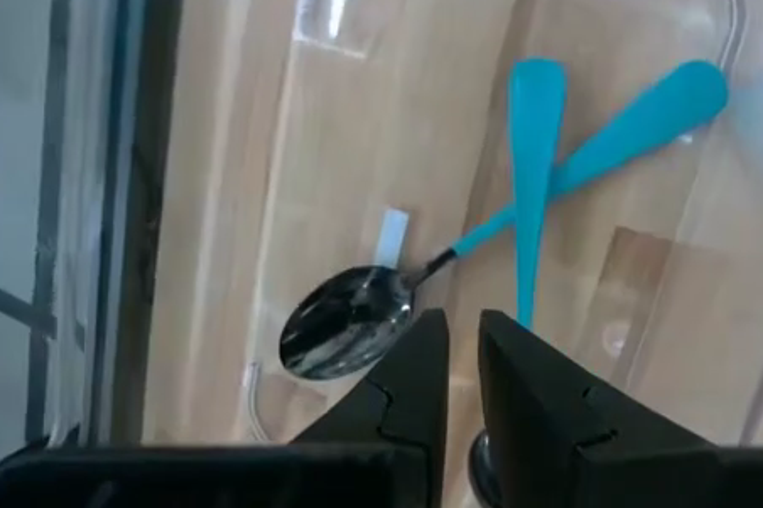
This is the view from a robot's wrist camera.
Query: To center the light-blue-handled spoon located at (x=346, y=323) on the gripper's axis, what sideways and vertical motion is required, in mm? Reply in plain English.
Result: Go 34 millimetres to the left and 40 millimetres down.
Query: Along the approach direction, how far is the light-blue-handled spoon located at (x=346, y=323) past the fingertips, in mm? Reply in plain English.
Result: Around 76 millimetres forward.
